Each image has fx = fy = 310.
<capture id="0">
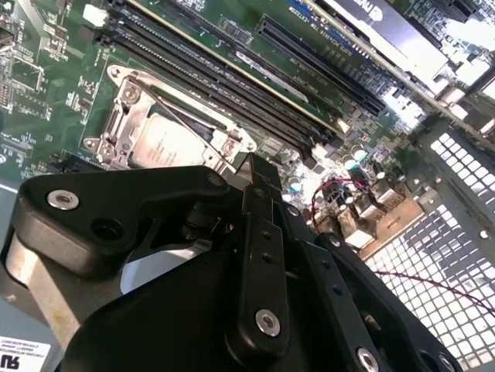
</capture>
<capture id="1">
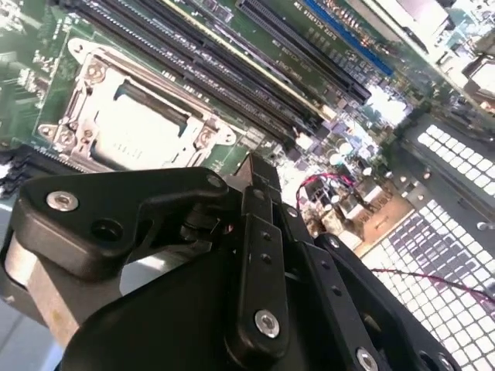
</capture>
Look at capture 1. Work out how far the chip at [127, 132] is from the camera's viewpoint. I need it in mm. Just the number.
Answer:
178
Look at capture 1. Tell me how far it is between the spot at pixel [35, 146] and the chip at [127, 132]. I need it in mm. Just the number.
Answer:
62
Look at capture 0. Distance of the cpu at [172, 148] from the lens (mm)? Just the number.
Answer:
202
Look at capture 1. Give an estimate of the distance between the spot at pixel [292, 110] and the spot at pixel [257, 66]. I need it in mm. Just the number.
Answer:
32
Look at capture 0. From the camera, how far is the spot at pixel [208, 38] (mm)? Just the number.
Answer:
166
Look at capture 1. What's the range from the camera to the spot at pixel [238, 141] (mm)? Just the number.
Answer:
194
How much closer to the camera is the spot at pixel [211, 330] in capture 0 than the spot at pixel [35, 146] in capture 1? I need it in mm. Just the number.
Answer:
123
